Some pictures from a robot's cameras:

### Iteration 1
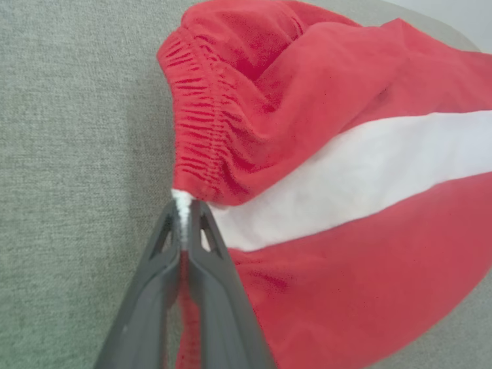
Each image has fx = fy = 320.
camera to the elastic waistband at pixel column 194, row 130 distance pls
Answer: Roughly 4.4 inches.

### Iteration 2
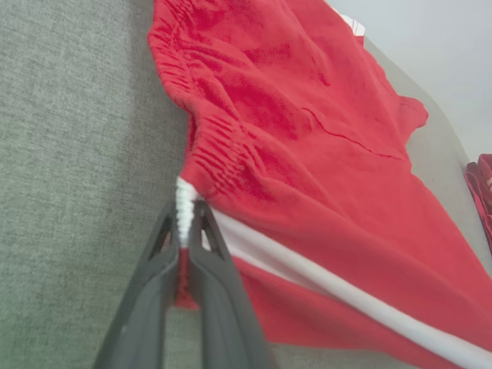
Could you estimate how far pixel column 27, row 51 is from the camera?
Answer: The camera is 4.4 inches from pixel column 27, row 51.
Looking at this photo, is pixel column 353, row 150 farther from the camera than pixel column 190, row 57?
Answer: yes
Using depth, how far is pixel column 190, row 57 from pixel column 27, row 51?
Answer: About 3.0 inches, straight-line.
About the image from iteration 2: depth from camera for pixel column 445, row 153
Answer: Its depth is about 18.5 inches.
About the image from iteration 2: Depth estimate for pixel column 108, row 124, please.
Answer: Close to 5.0 inches.
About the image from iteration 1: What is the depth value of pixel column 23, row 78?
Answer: Its depth is about 4.9 inches.
